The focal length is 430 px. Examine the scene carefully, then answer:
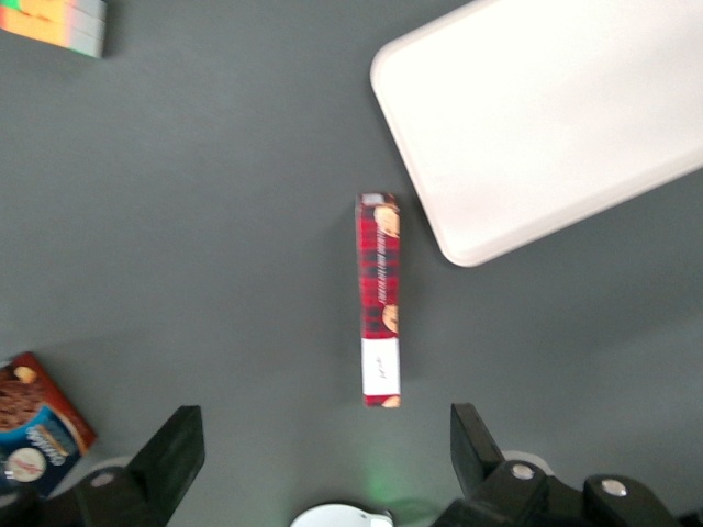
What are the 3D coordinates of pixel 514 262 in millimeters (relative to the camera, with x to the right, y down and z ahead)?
(199, -8, 530)

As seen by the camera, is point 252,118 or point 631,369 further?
point 631,369

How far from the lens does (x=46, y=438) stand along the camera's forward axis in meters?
0.53

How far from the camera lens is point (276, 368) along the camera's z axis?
1.866ft

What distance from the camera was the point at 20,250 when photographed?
51.2 centimetres

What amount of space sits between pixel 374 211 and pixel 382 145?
105mm

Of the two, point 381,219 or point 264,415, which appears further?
point 264,415

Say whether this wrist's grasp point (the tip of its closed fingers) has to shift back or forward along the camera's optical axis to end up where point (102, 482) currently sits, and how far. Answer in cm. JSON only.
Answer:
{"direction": "back", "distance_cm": 6.1}

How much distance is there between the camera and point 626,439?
615 millimetres

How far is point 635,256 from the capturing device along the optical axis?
0.53 m

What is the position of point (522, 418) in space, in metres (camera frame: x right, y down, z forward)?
(0.237, 0.212, 0.600)

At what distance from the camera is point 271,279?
1.738 feet

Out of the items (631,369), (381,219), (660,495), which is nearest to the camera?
(381,219)

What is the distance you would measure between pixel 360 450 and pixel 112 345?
0.37 m

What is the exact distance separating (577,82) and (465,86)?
0.12 meters

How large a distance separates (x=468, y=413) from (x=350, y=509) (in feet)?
1.94

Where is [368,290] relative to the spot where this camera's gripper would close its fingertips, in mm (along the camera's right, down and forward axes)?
(27, -30, 281)

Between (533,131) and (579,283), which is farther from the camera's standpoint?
(579,283)

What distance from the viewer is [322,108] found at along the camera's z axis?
47.0cm

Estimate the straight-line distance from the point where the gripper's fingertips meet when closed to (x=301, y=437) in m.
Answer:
0.48

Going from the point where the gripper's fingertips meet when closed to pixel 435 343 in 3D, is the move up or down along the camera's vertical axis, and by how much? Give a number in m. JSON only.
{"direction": "down", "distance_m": 0.045}

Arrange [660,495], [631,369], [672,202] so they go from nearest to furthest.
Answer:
[672,202], [631,369], [660,495]

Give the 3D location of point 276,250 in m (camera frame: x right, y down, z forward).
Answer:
(-0.095, -0.022, 0.519)

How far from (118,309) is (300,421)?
28.2 cm

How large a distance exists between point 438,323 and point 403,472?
0.24 metres

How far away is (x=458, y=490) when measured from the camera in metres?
0.64

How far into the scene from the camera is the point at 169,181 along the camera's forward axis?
0.49 m
